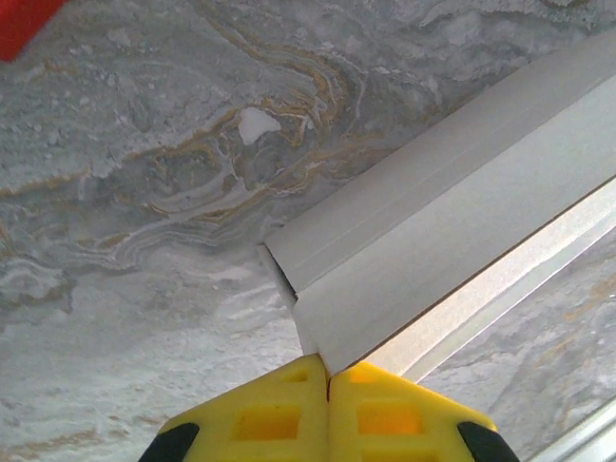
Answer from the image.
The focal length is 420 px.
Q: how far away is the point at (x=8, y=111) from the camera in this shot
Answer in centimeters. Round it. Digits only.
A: 19
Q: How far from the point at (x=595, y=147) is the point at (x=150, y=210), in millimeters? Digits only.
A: 191
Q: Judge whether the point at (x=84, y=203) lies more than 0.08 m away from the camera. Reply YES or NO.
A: YES
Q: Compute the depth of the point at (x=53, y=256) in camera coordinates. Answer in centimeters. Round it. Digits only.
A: 21
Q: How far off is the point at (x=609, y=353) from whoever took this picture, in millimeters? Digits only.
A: 297
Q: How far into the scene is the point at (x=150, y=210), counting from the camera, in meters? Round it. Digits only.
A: 0.21
